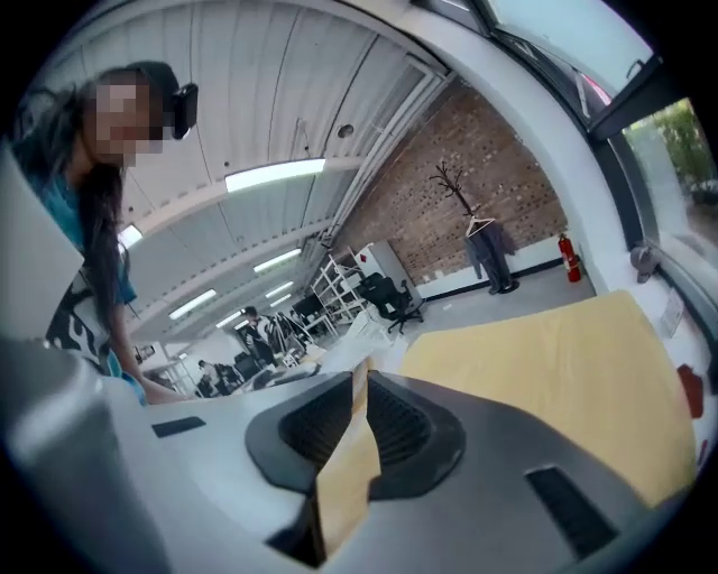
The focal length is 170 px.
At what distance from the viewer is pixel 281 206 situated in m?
2.657

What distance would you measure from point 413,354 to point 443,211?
2362 millimetres

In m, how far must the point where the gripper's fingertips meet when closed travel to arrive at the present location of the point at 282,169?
2.159

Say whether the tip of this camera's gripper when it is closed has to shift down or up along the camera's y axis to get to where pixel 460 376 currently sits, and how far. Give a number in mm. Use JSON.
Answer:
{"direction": "down", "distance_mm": 127}

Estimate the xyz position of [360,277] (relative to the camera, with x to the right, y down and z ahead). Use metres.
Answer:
(0.003, -0.305, 4.262)

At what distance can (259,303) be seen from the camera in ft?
16.129

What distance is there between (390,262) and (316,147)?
2.204 metres

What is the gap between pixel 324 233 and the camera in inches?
164.23

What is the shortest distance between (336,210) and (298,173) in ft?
7.473

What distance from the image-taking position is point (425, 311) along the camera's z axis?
2.824m

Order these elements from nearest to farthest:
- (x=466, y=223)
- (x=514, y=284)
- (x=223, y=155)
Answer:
(x=223, y=155), (x=514, y=284), (x=466, y=223)

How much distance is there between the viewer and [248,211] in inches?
87.95

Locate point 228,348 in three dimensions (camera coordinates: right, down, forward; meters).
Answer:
(-4.143, 1.836, 4.390)

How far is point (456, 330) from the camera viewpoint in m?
0.481

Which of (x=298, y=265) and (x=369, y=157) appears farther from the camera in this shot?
(x=298, y=265)

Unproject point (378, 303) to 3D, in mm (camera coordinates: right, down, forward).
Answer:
(259, 197, 2418)

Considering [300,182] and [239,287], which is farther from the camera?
[239,287]

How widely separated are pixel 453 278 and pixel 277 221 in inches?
132.34

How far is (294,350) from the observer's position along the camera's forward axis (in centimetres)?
110.6

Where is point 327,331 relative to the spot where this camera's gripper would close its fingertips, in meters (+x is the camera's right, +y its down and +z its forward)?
(-1.007, 1.211, 4.901)

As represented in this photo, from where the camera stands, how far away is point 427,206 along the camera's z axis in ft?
7.603

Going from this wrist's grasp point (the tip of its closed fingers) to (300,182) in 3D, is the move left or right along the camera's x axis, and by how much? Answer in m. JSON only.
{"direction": "left", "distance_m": 0.956}

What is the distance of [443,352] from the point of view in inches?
16.46

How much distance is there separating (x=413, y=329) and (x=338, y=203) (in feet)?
10.403

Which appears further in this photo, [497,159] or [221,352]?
[221,352]

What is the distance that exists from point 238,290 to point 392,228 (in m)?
4.578

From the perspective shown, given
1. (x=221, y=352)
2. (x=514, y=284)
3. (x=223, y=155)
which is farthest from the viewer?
(x=221, y=352)
